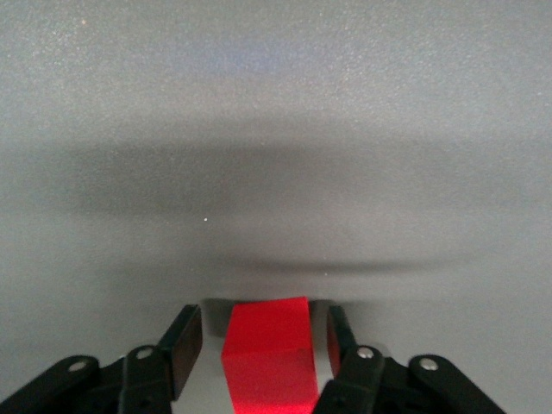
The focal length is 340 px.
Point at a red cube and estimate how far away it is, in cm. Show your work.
Pixel: (268, 346)
Edge pixels: (222, 362), (314, 354)
Apparent size = √((314 - 222)² + (362 - 354)²) = 92 px
True size ≈ 3.5 cm
Distance from the camera = focal length · true size / apparent size = 340 · 3.5 / 92 = 12.9 cm
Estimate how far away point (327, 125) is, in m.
0.133
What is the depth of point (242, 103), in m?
0.131
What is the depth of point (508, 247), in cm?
14.7
